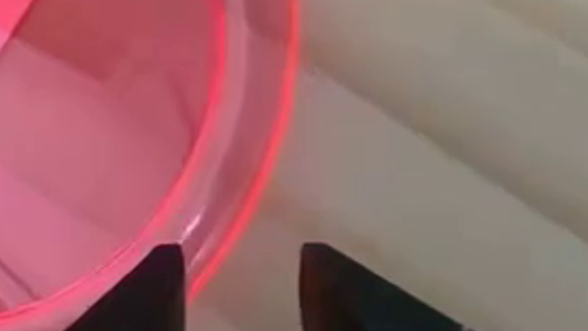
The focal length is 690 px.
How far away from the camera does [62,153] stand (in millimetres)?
148

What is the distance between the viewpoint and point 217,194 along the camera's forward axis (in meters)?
0.143

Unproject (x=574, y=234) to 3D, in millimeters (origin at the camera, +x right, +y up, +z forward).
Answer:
(50, -12, 135)

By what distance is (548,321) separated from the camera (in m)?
0.133

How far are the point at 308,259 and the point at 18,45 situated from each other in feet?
0.307

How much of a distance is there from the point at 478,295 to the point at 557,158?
3.0 centimetres

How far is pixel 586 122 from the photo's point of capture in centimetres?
13.8

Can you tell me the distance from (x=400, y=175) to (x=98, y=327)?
8.0cm

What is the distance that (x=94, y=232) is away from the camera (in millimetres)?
145

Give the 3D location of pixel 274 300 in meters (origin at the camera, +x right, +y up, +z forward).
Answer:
(-0.004, -0.027, 0.138)

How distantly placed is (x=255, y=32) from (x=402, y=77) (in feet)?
0.105

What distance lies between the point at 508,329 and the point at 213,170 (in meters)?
0.064

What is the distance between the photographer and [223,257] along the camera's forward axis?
0.141 metres

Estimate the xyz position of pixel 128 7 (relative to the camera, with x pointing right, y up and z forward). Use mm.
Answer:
(-38, 36, 153)

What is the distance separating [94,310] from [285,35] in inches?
3.37

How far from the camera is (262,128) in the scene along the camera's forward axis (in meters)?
0.145

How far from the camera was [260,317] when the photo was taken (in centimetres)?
13.8

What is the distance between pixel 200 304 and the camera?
0.140 metres
